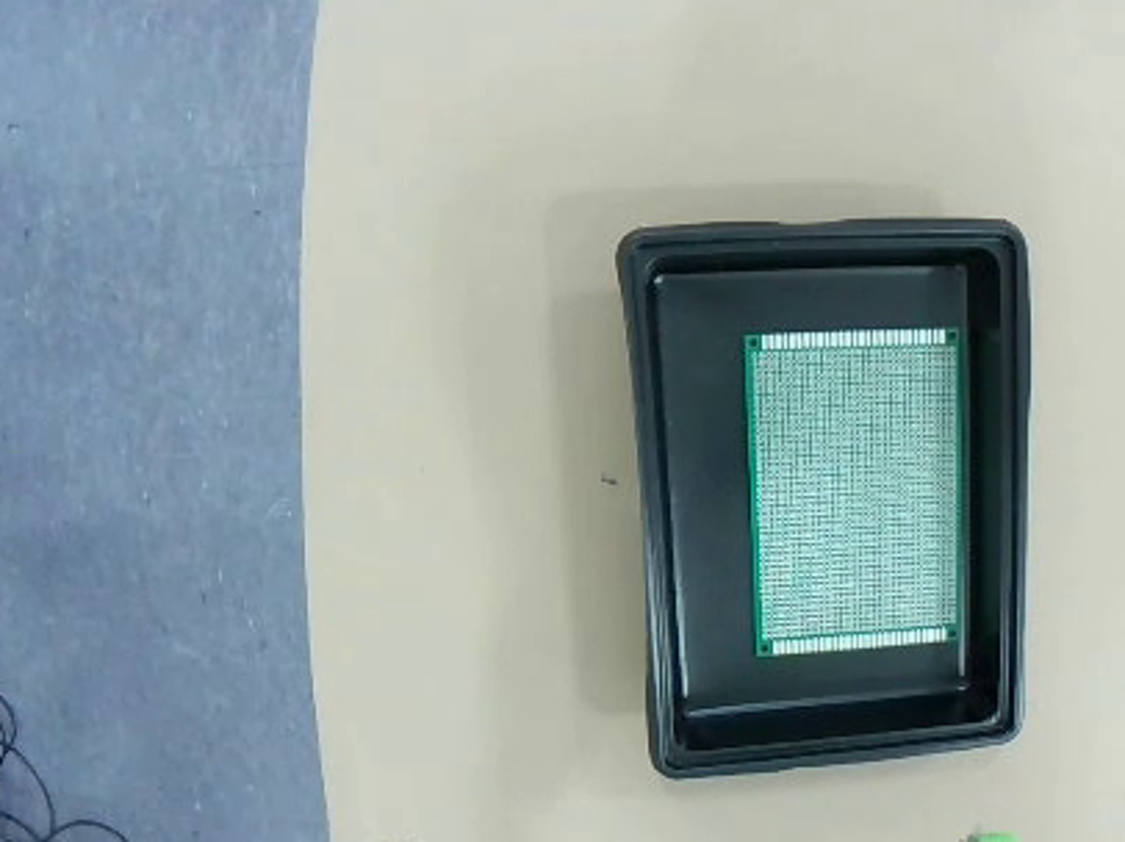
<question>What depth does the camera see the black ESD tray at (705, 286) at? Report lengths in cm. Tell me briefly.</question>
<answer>The black ESD tray at (705, 286) has a depth from the camera of 33.8 cm.</answer>
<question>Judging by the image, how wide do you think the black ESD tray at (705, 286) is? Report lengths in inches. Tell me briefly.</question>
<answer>Width-wise, the black ESD tray at (705, 286) comes in at 5.2 in.</answer>
